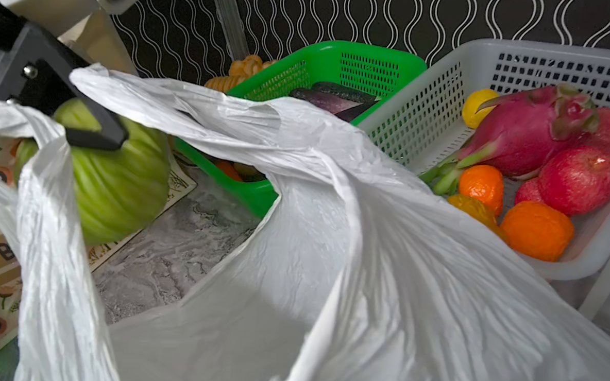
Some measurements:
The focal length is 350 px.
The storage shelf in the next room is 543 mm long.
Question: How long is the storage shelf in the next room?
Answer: 543 mm

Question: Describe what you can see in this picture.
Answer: A white plastic bag fills the foreground near a black gripper and a round green item, with a green basket and a white basket of colorful produce behind it.

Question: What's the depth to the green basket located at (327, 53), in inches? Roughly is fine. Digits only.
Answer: 27

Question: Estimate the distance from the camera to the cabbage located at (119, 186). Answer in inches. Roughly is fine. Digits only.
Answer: 8

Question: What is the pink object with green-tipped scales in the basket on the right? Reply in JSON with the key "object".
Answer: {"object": "dragon fruit"}

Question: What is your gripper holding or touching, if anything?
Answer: A white plastic bag

